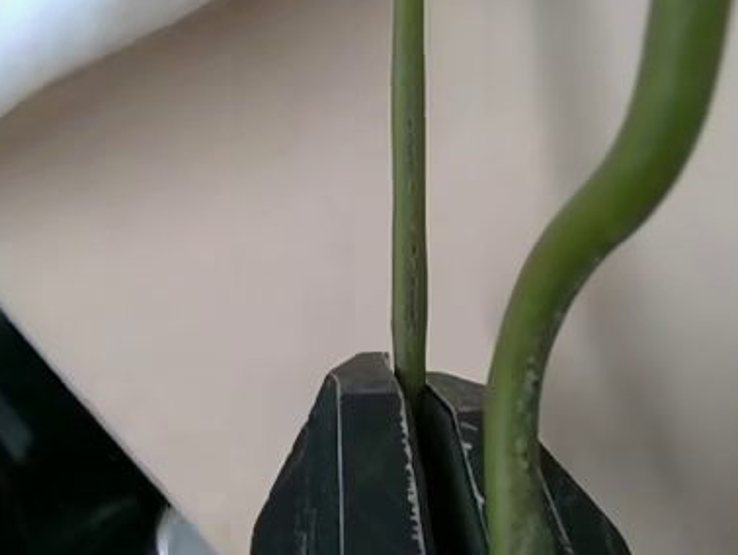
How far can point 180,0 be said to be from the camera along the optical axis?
143 mm

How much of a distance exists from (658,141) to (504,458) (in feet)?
0.088

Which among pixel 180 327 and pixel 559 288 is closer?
pixel 559 288

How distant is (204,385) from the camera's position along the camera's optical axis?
154 millimetres

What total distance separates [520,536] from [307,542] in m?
0.017

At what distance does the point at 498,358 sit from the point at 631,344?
0.208 feet

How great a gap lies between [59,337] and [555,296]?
0.494ft

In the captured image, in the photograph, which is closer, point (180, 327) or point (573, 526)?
point (573, 526)

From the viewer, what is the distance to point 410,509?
6.2cm

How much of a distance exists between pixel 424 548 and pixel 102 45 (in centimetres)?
13.0

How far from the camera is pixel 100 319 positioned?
0.171m

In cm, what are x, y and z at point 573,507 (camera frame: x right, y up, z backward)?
(1.7, -2.0, -6.5)

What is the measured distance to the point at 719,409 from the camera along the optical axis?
0.112 metres

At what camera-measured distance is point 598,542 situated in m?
0.063

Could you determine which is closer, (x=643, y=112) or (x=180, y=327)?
(x=643, y=112)

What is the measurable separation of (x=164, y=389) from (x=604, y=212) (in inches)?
4.84

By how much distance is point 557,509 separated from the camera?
6.5cm

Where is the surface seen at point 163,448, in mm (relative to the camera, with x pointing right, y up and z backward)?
(-44, -37, -164)

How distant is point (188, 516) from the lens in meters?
0.163

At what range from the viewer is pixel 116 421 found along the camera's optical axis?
6.78 inches

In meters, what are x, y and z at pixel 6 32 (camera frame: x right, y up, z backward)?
(-0.077, 0.052, -0.164)
